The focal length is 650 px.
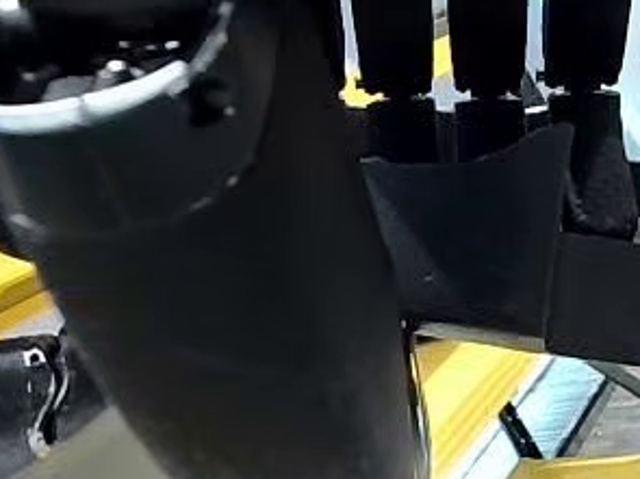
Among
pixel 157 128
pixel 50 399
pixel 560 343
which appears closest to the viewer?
pixel 157 128

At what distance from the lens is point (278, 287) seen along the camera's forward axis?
2.63 inches

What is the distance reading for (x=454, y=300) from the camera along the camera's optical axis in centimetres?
8.5

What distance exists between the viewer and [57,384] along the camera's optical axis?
16.7 cm

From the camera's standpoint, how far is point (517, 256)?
0.272 feet

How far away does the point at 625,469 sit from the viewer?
108.5cm

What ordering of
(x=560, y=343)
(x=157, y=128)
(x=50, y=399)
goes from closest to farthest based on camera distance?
(x=157, y=128)
(x=560, y=343)
(x=50, y=399)

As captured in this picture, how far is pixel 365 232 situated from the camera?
72 mm

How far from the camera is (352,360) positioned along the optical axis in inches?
2.95

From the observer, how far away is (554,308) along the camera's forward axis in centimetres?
8.4

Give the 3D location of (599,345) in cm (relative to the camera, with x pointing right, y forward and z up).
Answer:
(3.7, 8.6, -1.4)

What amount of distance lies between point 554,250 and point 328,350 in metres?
0.03

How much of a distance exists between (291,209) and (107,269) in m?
0.02

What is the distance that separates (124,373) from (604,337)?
0.06 meters

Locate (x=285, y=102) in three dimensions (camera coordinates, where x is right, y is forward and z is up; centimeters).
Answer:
(-0.3, 6.0, 1.3)

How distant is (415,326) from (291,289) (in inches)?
1.11

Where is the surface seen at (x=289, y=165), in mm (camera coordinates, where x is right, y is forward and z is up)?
(-3, 62, 7)

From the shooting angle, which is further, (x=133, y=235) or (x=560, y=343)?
(x=560, y=343)

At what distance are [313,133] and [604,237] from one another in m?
0.04

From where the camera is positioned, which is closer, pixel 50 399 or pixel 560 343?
pixel 560 343

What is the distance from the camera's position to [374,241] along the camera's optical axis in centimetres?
7.4
